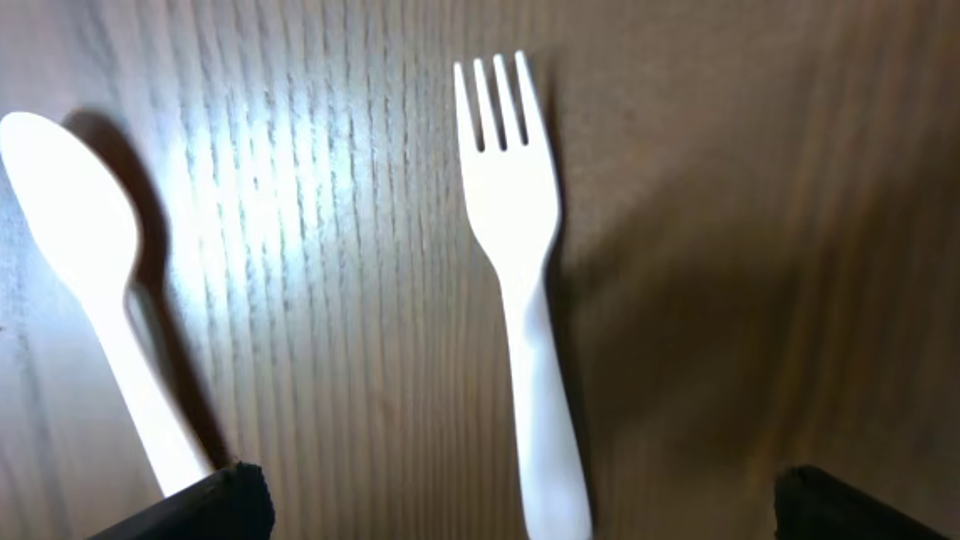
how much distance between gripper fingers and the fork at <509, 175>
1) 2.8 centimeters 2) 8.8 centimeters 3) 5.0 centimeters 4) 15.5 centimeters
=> 2
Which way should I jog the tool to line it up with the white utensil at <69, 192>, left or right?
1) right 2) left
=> 2
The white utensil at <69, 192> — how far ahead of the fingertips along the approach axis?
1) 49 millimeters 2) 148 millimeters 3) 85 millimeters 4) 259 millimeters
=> 3
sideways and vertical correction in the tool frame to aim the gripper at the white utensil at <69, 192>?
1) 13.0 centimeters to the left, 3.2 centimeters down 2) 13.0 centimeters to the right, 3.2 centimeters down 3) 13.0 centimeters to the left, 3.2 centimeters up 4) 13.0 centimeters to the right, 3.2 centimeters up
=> 3
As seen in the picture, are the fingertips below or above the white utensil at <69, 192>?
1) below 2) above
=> 1
